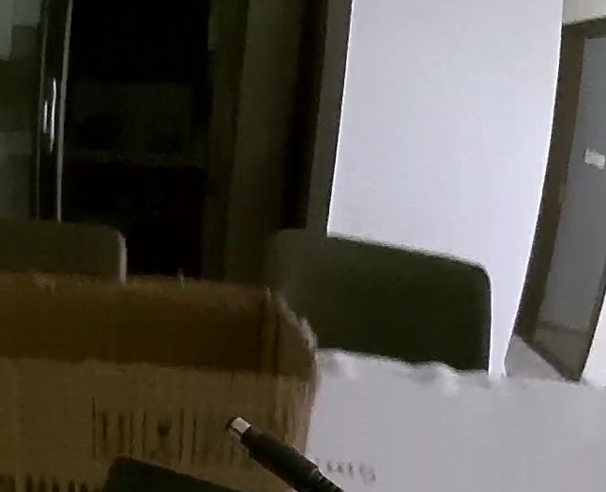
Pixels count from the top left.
1. Pick the farther one: the point at 534,467 or the point at 315,110. Answer in JSON.
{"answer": "point at 315,110"}
2. Which of the point at 502,213 and the point at 370,342 is at the greater distance from the camera? Answer in JSON.
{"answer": "point at 502,213"}
3. Okay, the point at 566,375 versus the point at 187,112: which one's closer to the camera? Answer in JSON.
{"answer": "point at 187,112"}
4. Where along the depth axis is the point at 460,214, counting from the camera (meters)? Answer in JSON.
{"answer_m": 1.56}
